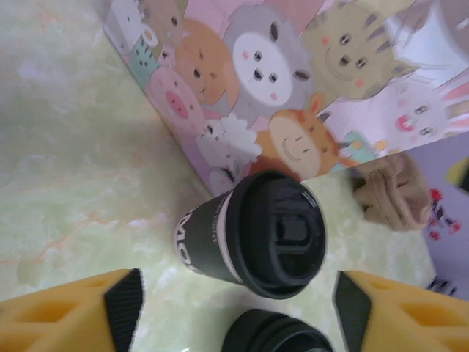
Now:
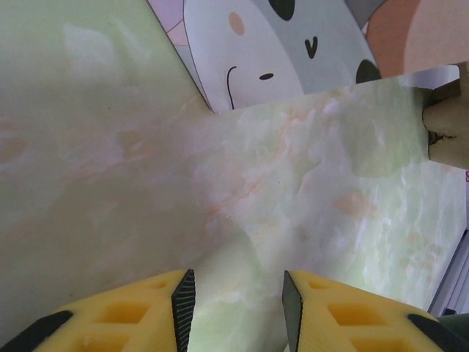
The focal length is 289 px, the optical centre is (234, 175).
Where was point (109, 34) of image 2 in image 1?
[191, 183]
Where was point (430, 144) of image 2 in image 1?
[365, 211]
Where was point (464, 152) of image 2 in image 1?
[379, 214]
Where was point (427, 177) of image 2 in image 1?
[367, 232]
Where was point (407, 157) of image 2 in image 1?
[341, 219]
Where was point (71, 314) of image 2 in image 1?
on the gripper
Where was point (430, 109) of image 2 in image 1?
[357, 190]
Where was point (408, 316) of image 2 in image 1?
on the gripper
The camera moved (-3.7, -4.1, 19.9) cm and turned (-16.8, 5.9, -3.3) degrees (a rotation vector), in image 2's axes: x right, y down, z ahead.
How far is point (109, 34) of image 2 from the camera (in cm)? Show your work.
Match in image 1: (191, 183)
Lens distortion: small
Corrected for the turn = (191, 183) rotated by (16.8, -5.9, 3.3) degrees = (160, 92)
Disparity in y = 92 - 34 = 58 px
Pixels from centre = 92 - 175 = -83 px
Depth = (focal length * move down - pixels from centre * move ahead) / disparity = (289 * (-4.1) - (-83) * 19.9) / 58 = (-1184.9 - (-1651.7)) / 58 = 466.8 / 58 = 8.0 cm
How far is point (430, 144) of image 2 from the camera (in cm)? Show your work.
Match in image 1: (365, 211)
Lens distortion: small
Corrected for the turn = (365, 211) rotated by (16.8, -5.9, 3.3) degrees = (331, 132)
Disparity in x = 331 - 430 = -99 px
Pixels from centre = 331 - 234 = 97 px
Depth = (focal length * move right - pixels from centre * move ahead) / disparity = (289 * (-3.7) - 97 * 19.9) / (-99) = (-1069.3 - 1930.3) / (-99) = -2999.6 / (-99) = 30.3 cm
